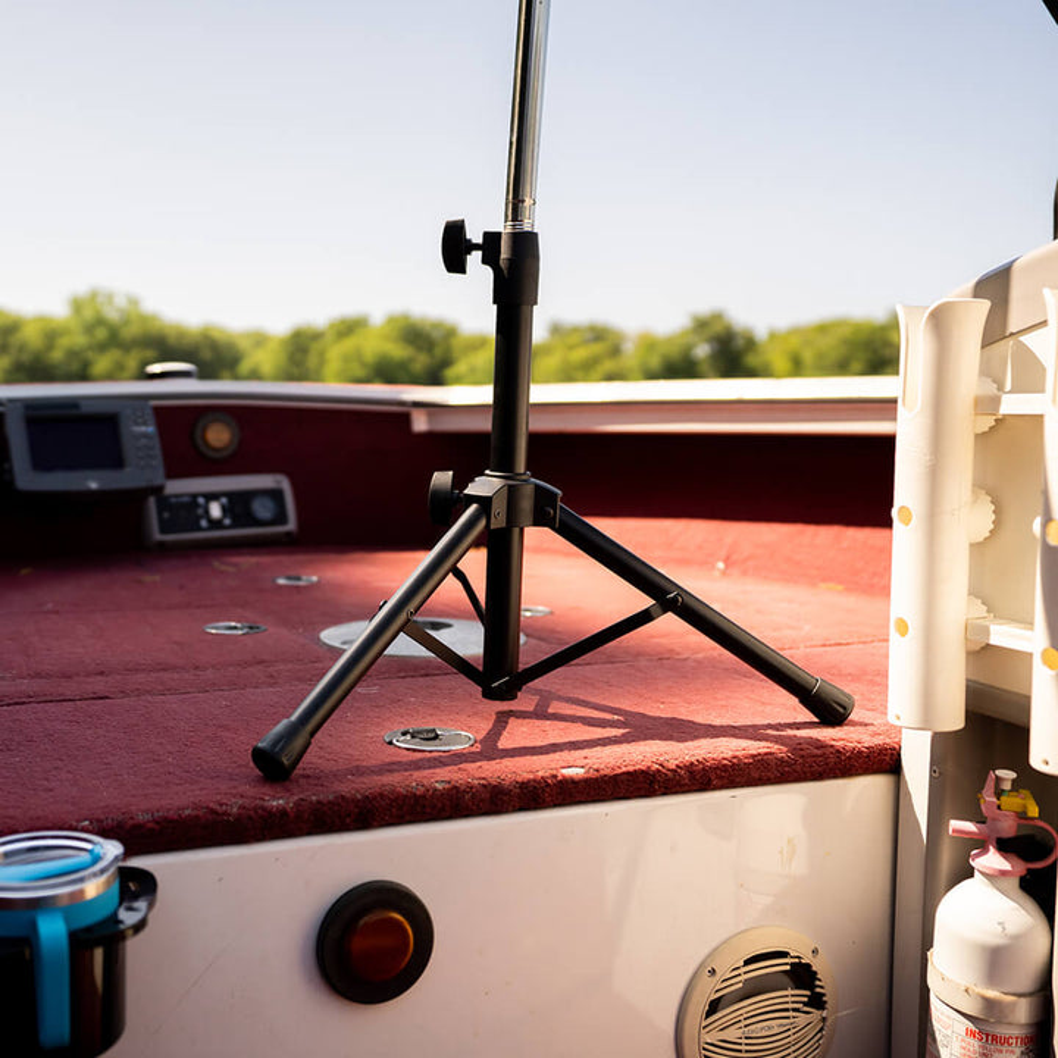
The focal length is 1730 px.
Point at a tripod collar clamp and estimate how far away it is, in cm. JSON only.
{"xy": [515, 500], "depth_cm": 159.8}
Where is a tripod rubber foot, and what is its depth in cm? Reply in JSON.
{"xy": [281, 750], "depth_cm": 138.1}
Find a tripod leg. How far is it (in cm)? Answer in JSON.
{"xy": [710, 620], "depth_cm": 160.0}
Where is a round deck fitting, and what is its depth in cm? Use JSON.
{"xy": [429, 739], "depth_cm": 152.6}
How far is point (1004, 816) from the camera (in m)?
1.425
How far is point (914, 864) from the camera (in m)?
1.521
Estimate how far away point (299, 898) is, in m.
1.340
